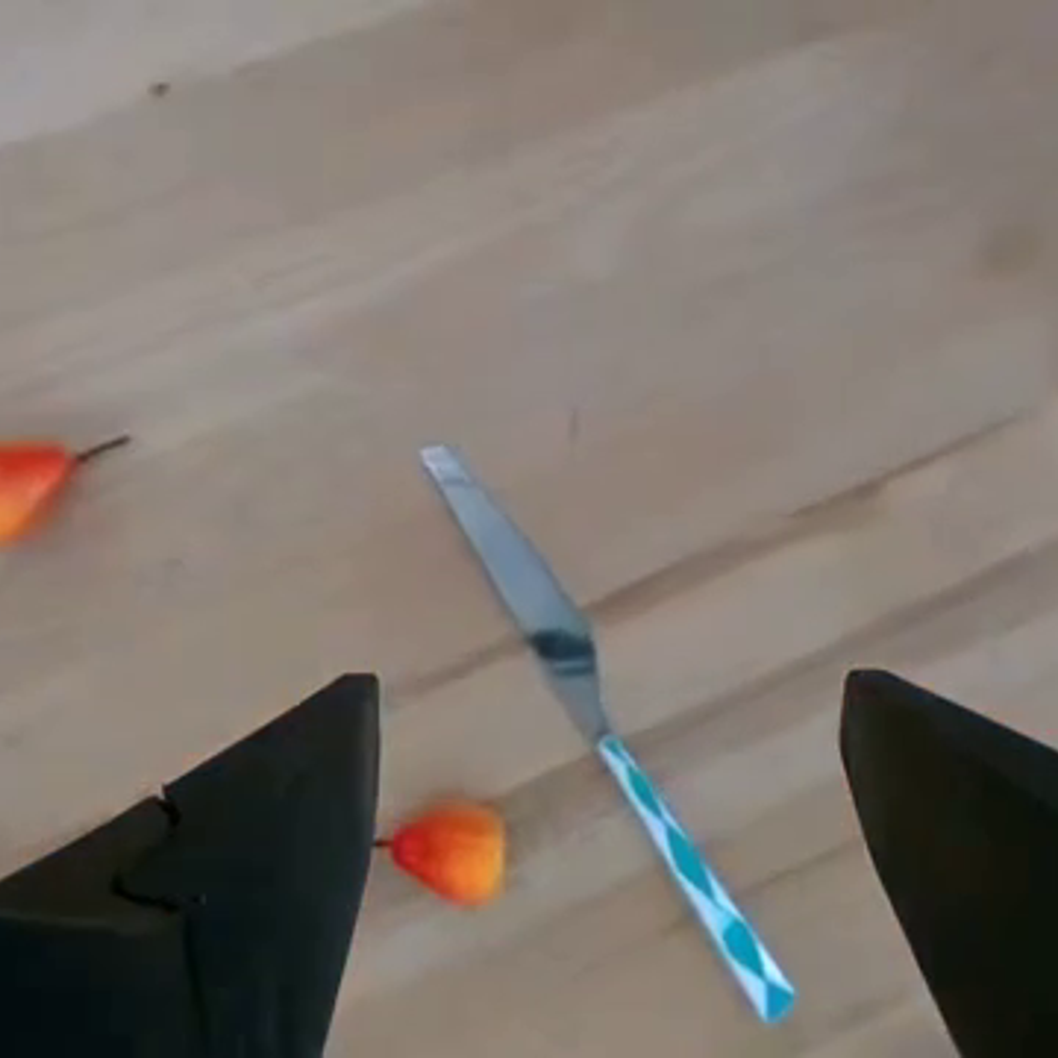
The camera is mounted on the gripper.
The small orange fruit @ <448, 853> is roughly 3.5 cm across.
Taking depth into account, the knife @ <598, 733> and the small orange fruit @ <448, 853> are 6.0 cm apart.
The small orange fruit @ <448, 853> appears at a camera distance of 28.7 cm.
